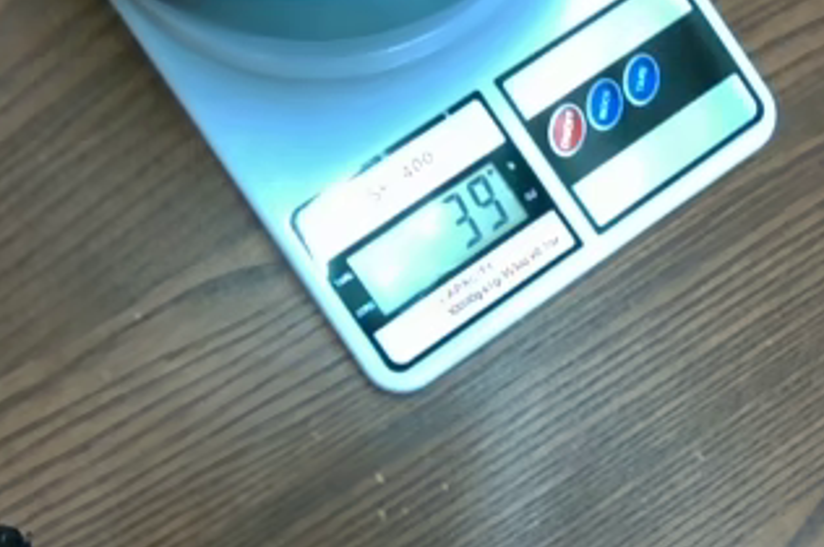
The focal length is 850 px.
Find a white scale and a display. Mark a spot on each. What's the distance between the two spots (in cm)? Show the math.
White scale: at (465, 149), depth ~ 24.8 cm
Display: at (441, 235), depth ~ 24.6 cm
Difference across the image ~ 2.6 cm
Depth difference = 24.8 - 24.6 = 0.2 cm
Straight-line distance = sqrt(difference across the image**2 + depth difference**2) = sqrt(2.6**2 + 0.2**2) = 2.6 cm
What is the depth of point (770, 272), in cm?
27.0
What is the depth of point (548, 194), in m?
0.251
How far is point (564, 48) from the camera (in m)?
0.254
